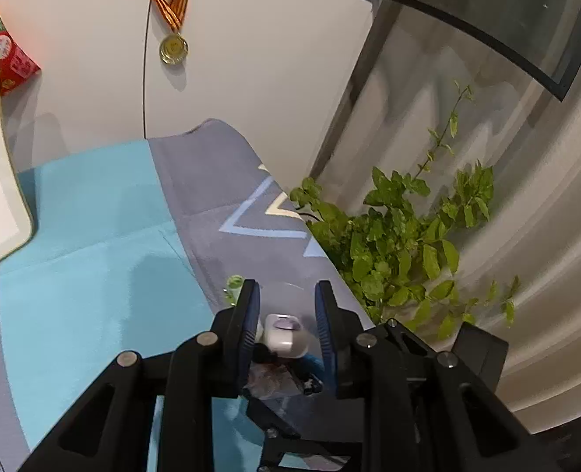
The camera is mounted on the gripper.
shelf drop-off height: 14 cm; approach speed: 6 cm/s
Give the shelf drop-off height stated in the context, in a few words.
14 cm
Say the depth of the surface at (x=464, y=237). Measure in inches. No need to be exact. Return JSON.
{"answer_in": 21}
Find the depth of the surface at (x=464, y=214). Measure in inches. No need to be exact. Return JSON.
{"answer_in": 19}
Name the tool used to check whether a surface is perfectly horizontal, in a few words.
A spirit level
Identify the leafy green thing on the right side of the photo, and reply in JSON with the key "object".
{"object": "plant"}
Of the surface at (x=449, y=107) and the surface at (x=309, y=287), which has the smaller depth? Return JSON.
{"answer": "surface at (x=309, y=287)"}
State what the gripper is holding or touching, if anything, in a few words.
Seemingly a small, clear and whitish object
Which is closest to the camera between the surface at (x=161, y=347) and the medal at pixel (x=174, y=49)? Return JSON.
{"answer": "surface at (x=161, y=347)"}
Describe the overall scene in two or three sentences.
A black gripper reaches over a surface with a light blue area and a grey area marked with pale angled stripes. A leafy green plant stands to the right in front of pale draped fabric, and a round medal-like object hangs against a white panel at the top. A dark bar crosses the upper right corner.
